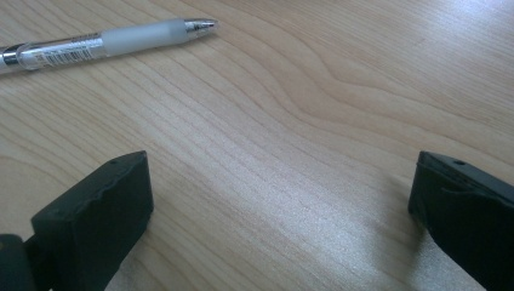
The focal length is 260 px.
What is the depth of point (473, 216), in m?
0.06
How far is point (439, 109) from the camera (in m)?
0.12
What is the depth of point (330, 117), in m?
0.11
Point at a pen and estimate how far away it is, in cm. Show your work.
Location: (30, 56)
Edges: (106, 31), (110, 56)
Apparent span = sqrt((110 - 106)^2 + (56 - 31)^2) = 25 px
Real span: about 1.1 cm
Depth = focal length * real span / apparent span = 260 * 1.1 / 25 = 11.4 cm
